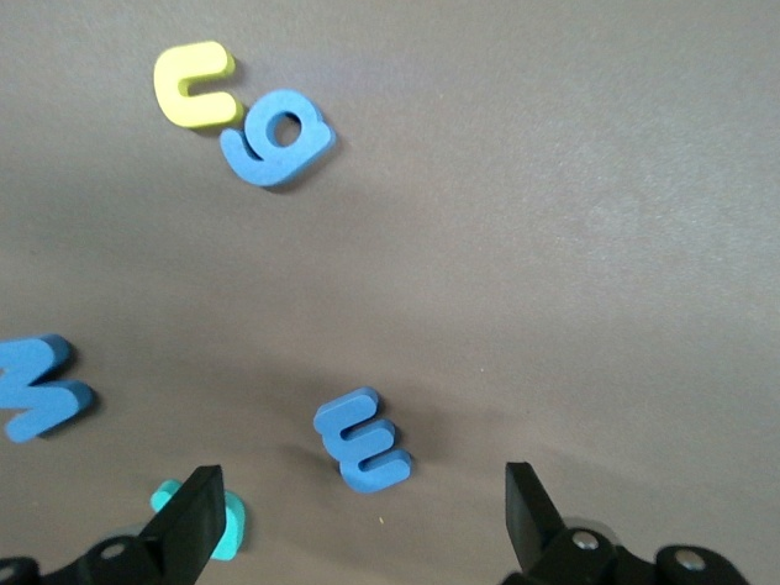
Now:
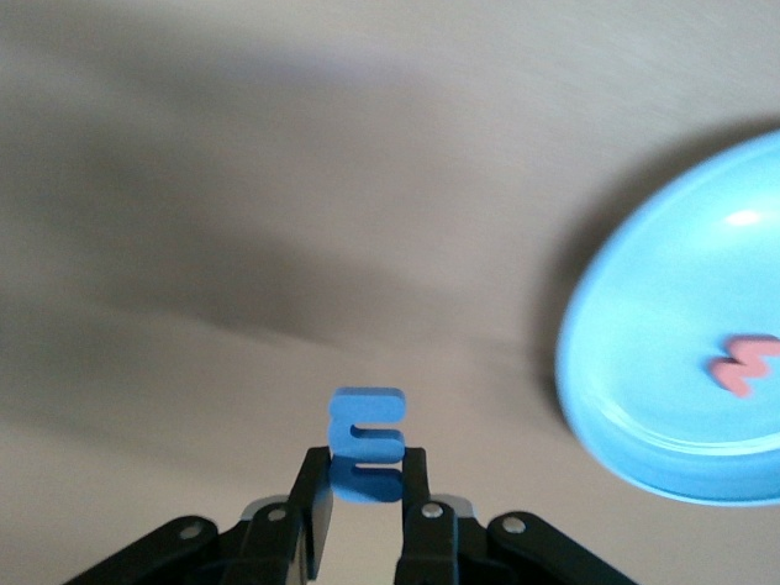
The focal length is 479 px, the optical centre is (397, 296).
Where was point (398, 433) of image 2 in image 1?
moved
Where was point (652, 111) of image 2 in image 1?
out of view
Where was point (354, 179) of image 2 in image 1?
out of view
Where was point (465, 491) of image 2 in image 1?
out of view
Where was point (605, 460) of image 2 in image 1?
out of view
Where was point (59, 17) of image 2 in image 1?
[596, 83]
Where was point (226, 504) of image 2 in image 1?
out of view
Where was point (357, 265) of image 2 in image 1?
out of view
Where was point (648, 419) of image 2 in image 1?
out of view
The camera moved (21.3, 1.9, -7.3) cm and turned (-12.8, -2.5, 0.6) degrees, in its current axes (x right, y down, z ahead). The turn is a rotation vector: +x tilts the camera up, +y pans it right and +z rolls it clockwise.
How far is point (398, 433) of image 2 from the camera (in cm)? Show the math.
Match in image 1: it moved, so can't triangulate
Estimated depth ≈ 15.0 cm
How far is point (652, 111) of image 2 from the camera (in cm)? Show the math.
Match in image 1: out of view, so can't triangulate
Estimated depth ≈ 20.2 cm
